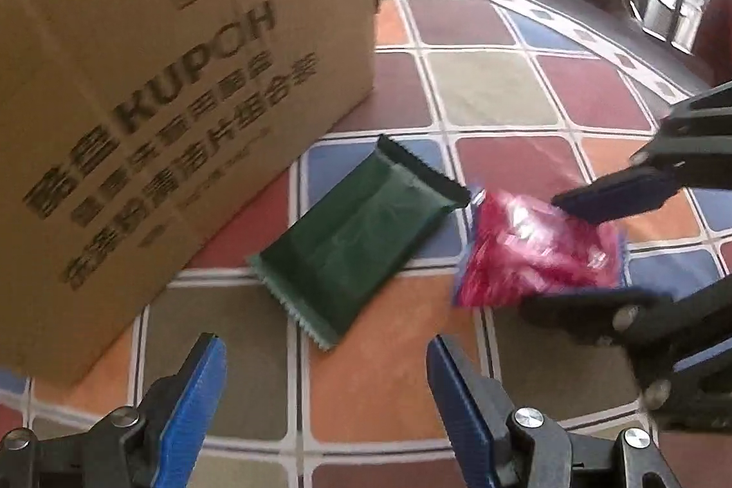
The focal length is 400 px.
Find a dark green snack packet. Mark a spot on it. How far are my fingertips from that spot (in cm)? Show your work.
Where the fingertips would meet: pixel (325, 343), depth ≈ 13.1 cm
Dark green snack packet: pixel (329, 264), depth ≈ 15.8 cm
Ahead = object depth - fingertip depth = 15.8 - 13.1 = 2.7 cm
Right of the fingertips ≈ 0.2 cm
Down from the fingertips ≈ -2.5 cm
Total distance = sqrt(ahead^2 + right^2 + down^2) = sqrt(2.7^2 + 0.2^2 + (-2.5)^2) = 3.7 cm
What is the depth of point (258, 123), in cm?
15.5
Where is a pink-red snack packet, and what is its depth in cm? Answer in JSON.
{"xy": [529, 247], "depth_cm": 12.7}
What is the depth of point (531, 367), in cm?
13.8
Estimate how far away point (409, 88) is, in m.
0.21
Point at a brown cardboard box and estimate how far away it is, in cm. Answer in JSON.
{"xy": [89, 105], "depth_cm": 9.1}
